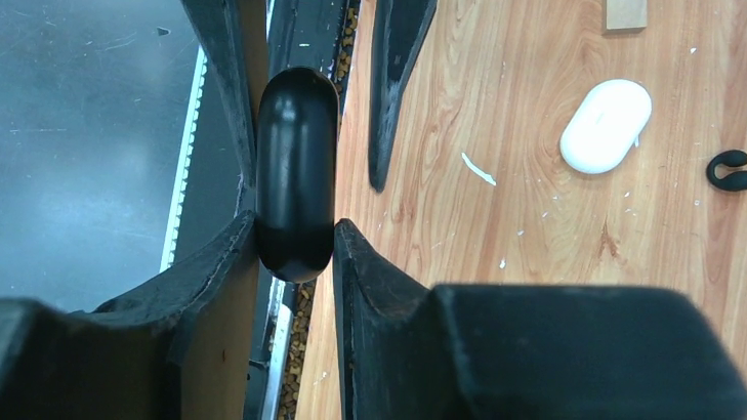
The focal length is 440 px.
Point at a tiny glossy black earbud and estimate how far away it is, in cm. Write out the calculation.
Location: (735, 181)
Opposite edges: (729, 151), (729, 191)
Size in the image = 191 - 151 = 40 px
Physical size ≈ 2.6 cm
Depth = focal length × physical size / size in the image = 440 × 2.6 / 40 = 28.6 cm
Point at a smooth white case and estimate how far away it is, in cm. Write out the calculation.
Location: (612, 117)
Opposite edges: (577, 169), (634, 82)
Size in the image = √((634 - 577)² + (169 - 82)²) = 104 px
Physical size ≈ 6.7 cm
Depth = focal length × physical size / size in the image = 440 × 6.7 / 104 = 28.3 cm
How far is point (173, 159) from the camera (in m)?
0.40
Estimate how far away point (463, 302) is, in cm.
3.7
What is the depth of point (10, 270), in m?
0.45
